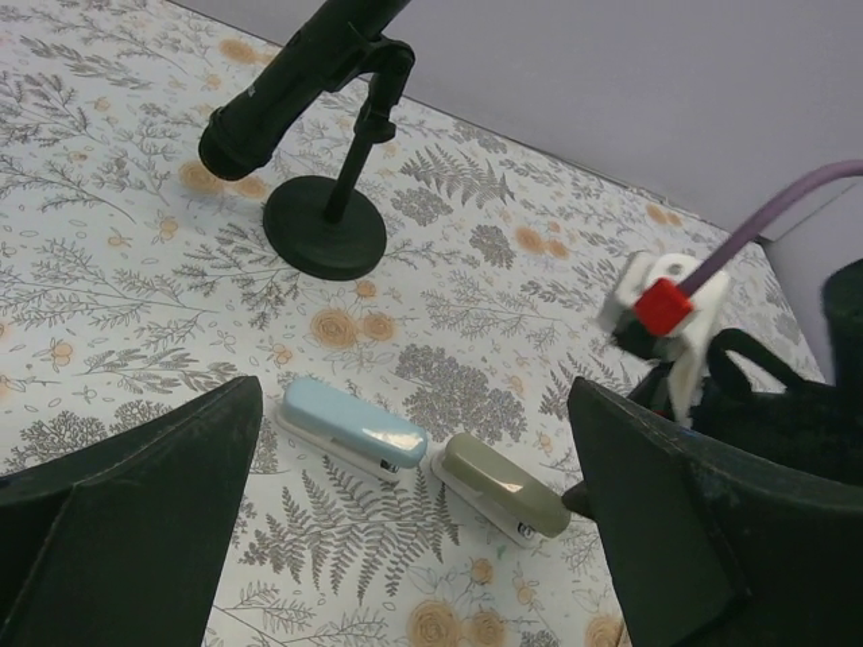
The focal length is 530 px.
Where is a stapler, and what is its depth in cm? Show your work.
Location: (333, 421)
Opposite edges: (283, 397), (418, 462)
Size in the image = √((418 - 283)² + (462 - 397)²) = 150 px
Physical size ≈ 10.1 cm
Depth = focal length · physical size / size in the image = 530 · 10.1 / 150 = 35.7 cm
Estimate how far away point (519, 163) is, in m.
0.701
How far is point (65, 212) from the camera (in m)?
0.394
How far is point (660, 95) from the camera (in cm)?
70.2
